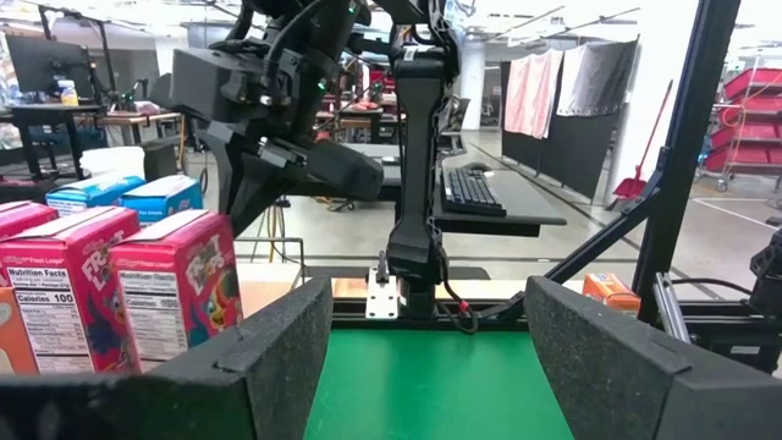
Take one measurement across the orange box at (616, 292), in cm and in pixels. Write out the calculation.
Physical span: about 7.2 cm
Opposite edges: (586, 278), (639, 303)
Apparent span = sqrt((639 - 586)^2 + (303 - 278)^2) = 59 px
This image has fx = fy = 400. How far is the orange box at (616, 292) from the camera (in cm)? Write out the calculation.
Depth = focal length * physical span / apparent span = 400 * 7.2 / 59 = 48.8 cm
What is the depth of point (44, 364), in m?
0.256
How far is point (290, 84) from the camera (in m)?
0.271
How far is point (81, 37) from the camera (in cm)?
433.7
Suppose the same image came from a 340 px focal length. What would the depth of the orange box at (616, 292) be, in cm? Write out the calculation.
Depth = focal length * physical span / apparent span = 340 * 7.2 / 59 = 41.5 cm
